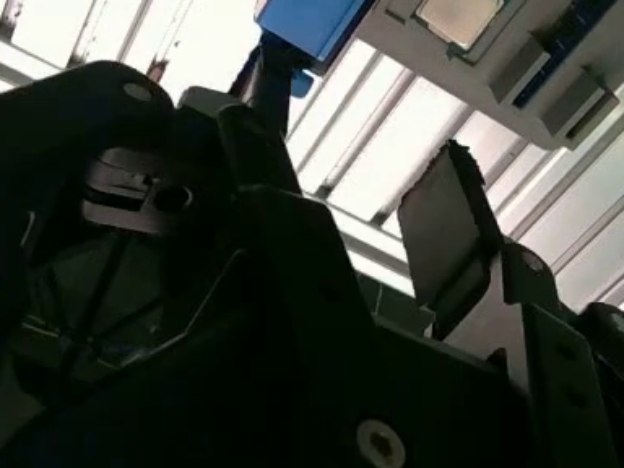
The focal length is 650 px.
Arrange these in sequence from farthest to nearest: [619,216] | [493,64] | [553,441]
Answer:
[619,216], [493,64], [553,441]

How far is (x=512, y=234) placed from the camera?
0.411 metres

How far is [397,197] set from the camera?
398 millimetres

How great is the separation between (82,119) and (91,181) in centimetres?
1.0

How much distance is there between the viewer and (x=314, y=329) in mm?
75

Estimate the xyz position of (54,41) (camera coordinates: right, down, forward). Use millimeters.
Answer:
(-140, -105, 342)

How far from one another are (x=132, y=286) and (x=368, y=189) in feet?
3.602

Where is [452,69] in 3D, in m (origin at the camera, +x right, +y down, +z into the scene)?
(0.074, -0.086, 0.331)

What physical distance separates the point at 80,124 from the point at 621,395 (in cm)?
9.6

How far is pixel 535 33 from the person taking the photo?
1.042 feet

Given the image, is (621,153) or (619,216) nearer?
(621,153)

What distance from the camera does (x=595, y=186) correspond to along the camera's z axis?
385 millimetres

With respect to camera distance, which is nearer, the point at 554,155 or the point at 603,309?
the point at 603,309

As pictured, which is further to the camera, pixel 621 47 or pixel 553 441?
pixel 621 47

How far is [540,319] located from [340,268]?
3.5cm

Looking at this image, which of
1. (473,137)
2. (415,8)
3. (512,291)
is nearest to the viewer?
(512,291)

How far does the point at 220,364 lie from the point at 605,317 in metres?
0.076

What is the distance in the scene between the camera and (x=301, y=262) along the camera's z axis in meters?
0.083

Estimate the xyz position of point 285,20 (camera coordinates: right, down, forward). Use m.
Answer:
(-0.007, -0.057, 0.169)

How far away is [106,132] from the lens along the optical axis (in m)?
0.093

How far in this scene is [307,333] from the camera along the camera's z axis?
74mm

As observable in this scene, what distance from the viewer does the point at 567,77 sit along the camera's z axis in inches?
13.00

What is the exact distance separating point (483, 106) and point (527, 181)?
65mm
